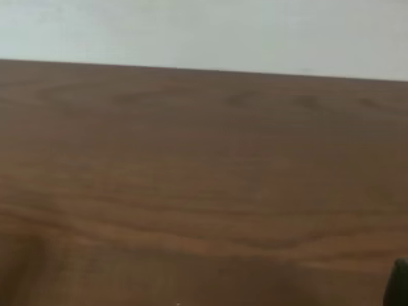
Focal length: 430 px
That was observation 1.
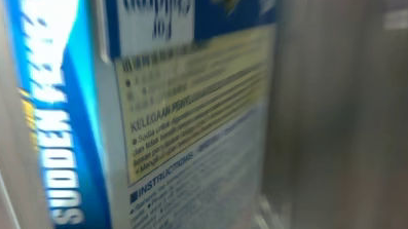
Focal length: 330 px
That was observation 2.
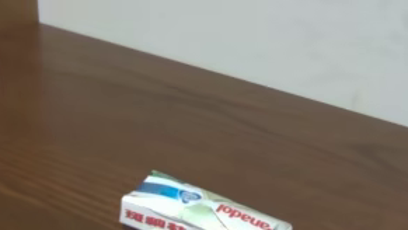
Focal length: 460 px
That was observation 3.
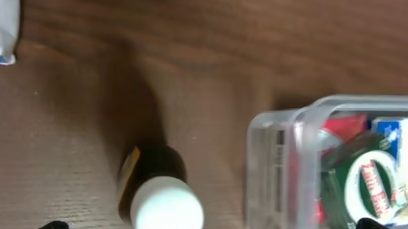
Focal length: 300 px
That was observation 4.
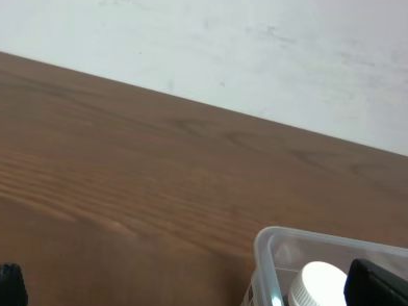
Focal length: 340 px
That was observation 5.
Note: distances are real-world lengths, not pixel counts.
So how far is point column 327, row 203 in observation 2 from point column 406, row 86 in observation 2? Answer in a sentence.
The straight-line distance between point column 327, row 203 in observation 2 and point column 406, row 86 in observation 2 is 3.0 in.
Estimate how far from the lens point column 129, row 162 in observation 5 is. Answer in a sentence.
Looking through the camera, point column 129, row 162 in observation 5 is about 16.2 in away.
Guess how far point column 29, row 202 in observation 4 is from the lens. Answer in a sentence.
The depth of point column 29, row 202 in observation 4 is 7.9 in.
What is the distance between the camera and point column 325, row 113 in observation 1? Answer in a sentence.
The distance from the camera to point column 325, row 113 in observation 1 is 20.1 in.
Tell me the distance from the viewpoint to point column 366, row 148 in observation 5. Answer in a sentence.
Point column 366, row 148 in observation 5 has a depth from the camera of 24.9 in.
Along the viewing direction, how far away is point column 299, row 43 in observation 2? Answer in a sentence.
The picture puts point column 299, row 43 in observation 2 at a depth of 6.4 in.
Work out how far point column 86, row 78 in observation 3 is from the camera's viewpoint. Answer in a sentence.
Point column 86, row 78 in observation 3 has a depth from the camera of 23.6 in.
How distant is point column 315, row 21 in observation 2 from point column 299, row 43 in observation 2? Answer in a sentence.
The segment joining point column 299, row 43 in observation 2 and point column 315, row 21 in observation 2 has a length of 0.5 in.
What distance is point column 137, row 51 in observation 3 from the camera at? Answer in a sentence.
From where the picture was taken, point column 137, row 51 in observation 3 is about 27.4 in away.
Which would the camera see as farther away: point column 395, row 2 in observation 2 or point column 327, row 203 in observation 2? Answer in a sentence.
Of the two, point column 395, row 2 in observation 2 and point column 327, row 203 in observation 2, the farther is point column 327, row 203 in observation 2.
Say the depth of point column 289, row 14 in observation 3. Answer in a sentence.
Along the camera's viewing axis, point column 289, row 14 in observation 3 is 22.8 in out.
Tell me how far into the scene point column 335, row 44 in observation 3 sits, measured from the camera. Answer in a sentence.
The z-distance from the camera to point column 335, row 44 in observation 3 is 22.3 in.
